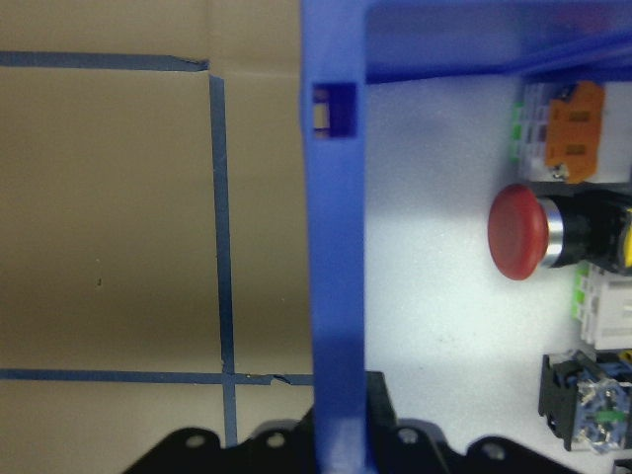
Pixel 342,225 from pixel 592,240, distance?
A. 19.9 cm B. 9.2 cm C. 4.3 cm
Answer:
A
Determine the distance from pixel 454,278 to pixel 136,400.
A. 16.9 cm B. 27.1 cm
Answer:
B
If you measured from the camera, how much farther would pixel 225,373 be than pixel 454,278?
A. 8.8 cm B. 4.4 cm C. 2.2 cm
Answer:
A
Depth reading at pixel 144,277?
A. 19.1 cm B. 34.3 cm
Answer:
B
